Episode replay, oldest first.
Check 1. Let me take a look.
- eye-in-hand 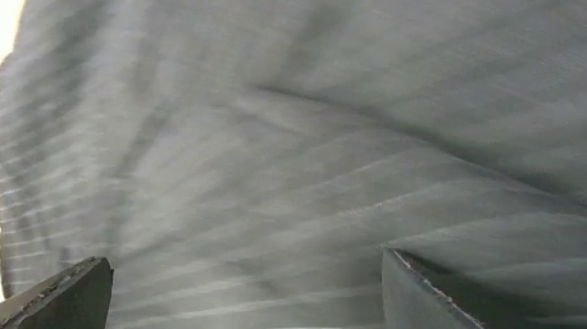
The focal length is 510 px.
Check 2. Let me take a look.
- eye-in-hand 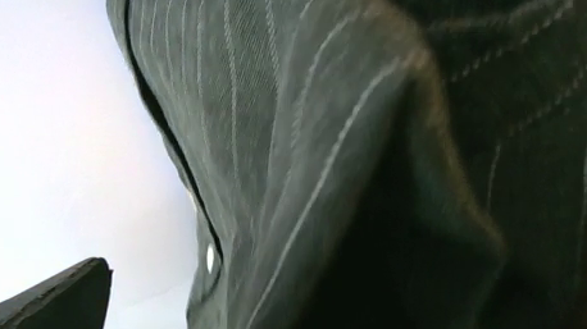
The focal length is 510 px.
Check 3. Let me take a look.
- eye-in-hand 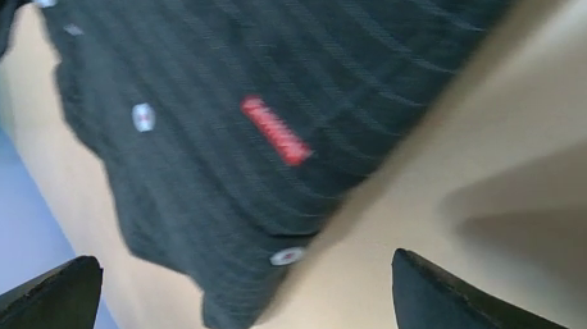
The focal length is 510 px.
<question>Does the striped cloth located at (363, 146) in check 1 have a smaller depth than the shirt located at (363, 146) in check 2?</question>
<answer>Nope.</answer>
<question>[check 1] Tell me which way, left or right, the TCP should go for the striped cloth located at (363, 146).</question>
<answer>Right.</answer>
